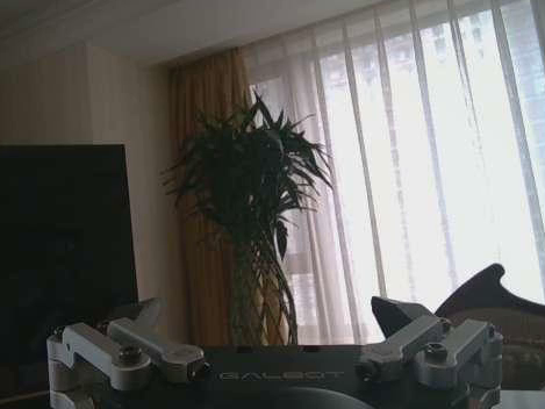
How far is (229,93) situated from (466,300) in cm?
169.9

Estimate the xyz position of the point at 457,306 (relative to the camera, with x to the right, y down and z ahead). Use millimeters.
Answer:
(707, 391, 1802)

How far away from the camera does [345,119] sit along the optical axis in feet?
8.51

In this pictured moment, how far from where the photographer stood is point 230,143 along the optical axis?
1842mm

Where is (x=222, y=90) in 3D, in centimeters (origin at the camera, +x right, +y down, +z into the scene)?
(-30.2, -68.7, 272.5)

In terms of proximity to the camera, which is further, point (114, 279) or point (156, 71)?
point (156, 71)

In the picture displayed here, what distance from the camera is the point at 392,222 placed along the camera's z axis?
2.46 metres

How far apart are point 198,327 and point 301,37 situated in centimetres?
181.4

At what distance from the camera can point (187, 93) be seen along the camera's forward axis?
2.80 meters

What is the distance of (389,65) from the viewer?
251.7 centimetres

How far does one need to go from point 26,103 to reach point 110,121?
0.50 m

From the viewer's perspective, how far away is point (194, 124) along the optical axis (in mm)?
2733

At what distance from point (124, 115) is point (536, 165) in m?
2.08

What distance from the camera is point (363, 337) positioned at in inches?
96.54

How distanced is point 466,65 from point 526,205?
75.6 cm

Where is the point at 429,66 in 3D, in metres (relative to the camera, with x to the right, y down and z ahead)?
(0.819, -0.723, 2.442)

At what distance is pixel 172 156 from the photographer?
2.77m

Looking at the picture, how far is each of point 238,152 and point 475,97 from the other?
1.33 metres

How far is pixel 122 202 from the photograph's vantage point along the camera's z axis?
6.641 ft
